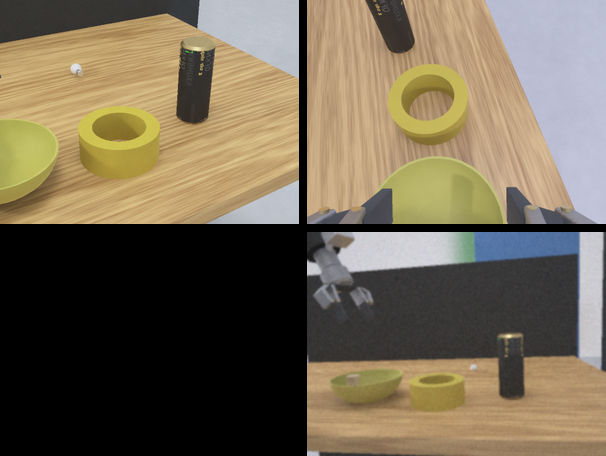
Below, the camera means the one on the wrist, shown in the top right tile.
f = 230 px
- gripper tip distance to the can near 393,24 (inches): 12.2
- tool-frame planar end effector move to the roll of tape near 421,85 (inches): left by 2.3 / up by 3.8
